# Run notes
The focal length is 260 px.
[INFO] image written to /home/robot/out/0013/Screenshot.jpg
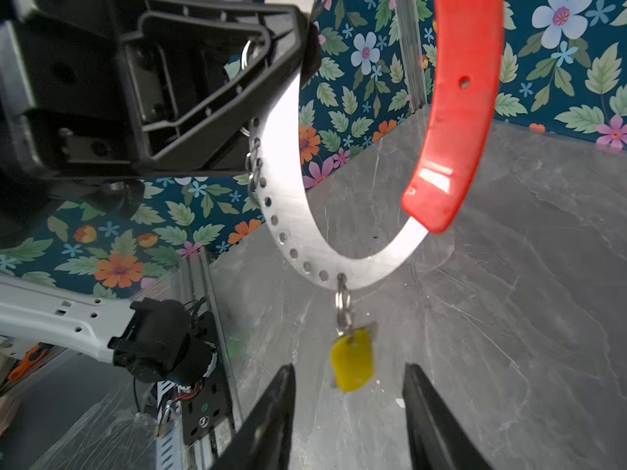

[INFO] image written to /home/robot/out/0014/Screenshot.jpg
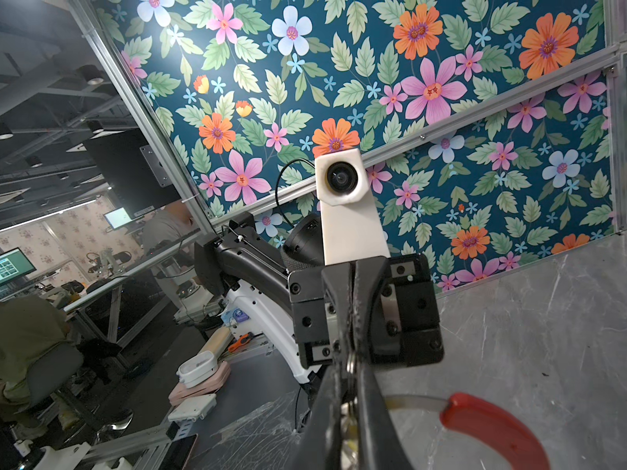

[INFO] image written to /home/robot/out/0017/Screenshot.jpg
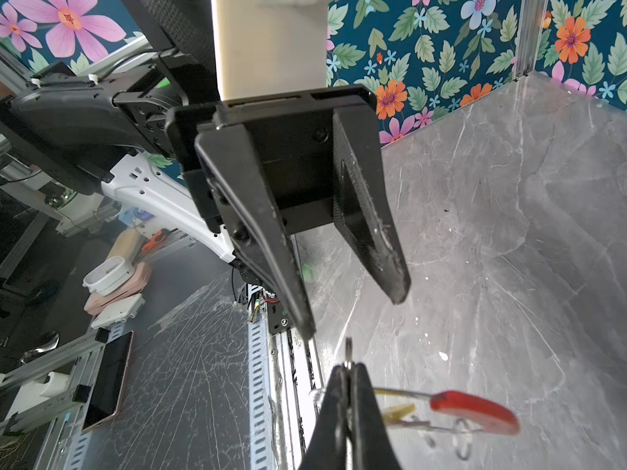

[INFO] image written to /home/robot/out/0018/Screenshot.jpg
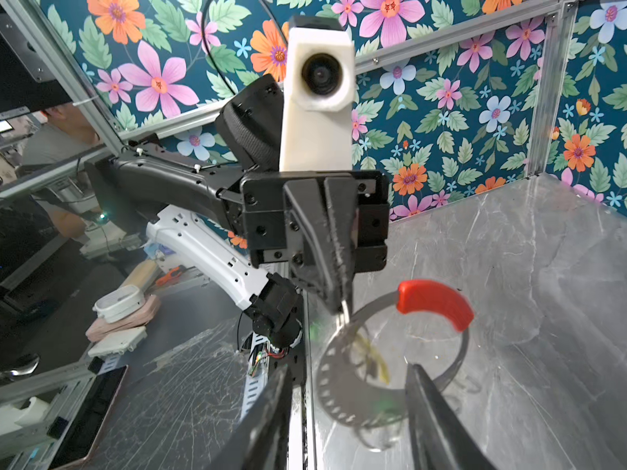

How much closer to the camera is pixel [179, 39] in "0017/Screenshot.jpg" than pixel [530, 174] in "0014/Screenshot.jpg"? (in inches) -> 17.2in
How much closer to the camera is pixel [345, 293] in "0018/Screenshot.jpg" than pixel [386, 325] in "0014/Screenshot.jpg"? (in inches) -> 2.2in
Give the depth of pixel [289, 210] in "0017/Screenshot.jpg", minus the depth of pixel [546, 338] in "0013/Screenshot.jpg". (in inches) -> -5.3in
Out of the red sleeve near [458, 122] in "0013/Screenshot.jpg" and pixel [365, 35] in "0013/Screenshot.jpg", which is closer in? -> the red sleeve near [458, 122] in "0013/Screenshot.jpg"
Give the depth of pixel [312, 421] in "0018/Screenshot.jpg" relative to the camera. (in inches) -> 17.2in
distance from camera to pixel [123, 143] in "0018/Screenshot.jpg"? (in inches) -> 25.2in
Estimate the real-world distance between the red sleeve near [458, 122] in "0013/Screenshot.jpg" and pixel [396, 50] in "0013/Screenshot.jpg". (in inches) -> 30.8in
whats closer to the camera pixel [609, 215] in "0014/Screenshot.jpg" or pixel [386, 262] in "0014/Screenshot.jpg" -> pixel [386, 262] in "0014/Screenshot.jpg"
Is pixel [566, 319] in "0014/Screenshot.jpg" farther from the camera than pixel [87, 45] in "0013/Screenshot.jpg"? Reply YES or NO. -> YES
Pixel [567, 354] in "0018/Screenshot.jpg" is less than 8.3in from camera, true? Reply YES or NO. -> NO
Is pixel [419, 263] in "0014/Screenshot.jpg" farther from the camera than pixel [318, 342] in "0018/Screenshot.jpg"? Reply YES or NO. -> NO
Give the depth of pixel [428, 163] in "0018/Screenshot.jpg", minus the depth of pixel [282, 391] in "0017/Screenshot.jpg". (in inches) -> 10.5in
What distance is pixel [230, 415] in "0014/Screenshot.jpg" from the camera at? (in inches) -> 26.7in
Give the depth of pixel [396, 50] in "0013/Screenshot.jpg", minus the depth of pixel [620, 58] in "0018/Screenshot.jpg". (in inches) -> 9.8in
